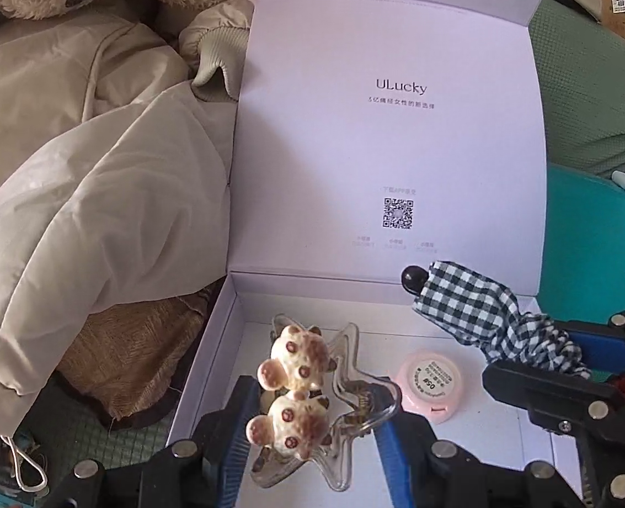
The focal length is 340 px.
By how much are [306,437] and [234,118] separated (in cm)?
20.5

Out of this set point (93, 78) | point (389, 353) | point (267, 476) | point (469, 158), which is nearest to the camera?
point (267, 476)

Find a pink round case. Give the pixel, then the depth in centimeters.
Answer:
(432,384), 19.4 centimeters

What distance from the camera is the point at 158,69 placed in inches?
7.49

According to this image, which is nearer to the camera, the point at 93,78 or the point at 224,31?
the point at 93,78

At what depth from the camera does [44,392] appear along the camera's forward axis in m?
0.189

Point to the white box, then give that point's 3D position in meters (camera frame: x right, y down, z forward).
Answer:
(208, 355), at (-0.062, 0.059, 0.190)

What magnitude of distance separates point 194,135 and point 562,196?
19.91 inches

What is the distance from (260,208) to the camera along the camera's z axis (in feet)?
0.725

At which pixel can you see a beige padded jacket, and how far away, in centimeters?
[43,168], 11.5 centimeters

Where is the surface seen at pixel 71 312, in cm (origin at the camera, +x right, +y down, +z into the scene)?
(-10.0, 2.1, 11.3)

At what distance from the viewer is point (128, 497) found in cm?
5.7

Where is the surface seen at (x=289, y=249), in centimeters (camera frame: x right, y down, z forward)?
(-1.5, -0.3, 22.1)

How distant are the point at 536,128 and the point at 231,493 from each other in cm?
27.3

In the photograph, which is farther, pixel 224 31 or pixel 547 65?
pixel 547 65

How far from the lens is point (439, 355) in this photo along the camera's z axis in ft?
0.688

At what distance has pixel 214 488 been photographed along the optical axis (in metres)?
0.064

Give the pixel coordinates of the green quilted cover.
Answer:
(94, 433)

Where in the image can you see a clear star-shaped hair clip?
[319,422]

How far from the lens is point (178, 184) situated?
15.8 centimetres

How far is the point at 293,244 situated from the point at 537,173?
0.591ft

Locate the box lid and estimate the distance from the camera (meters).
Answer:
(390, 146), 0.210 meters

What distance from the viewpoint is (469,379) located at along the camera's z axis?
0.217 m
